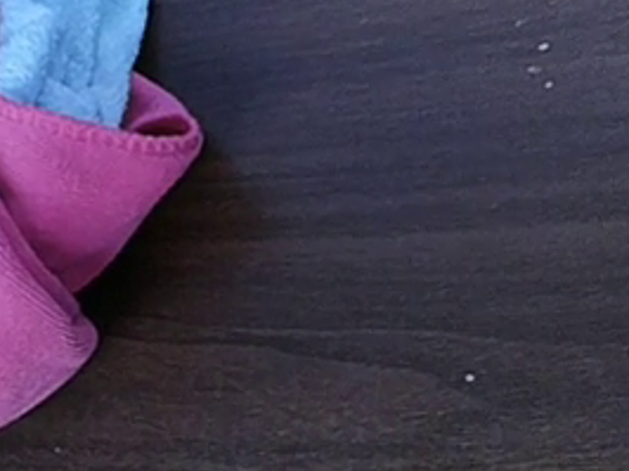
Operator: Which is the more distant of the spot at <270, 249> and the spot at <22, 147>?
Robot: The spot at <270, 249>.
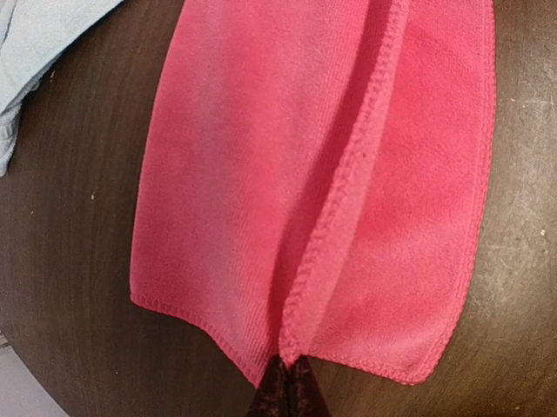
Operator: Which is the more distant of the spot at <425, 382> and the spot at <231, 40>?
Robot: The spot at <231, 40>.
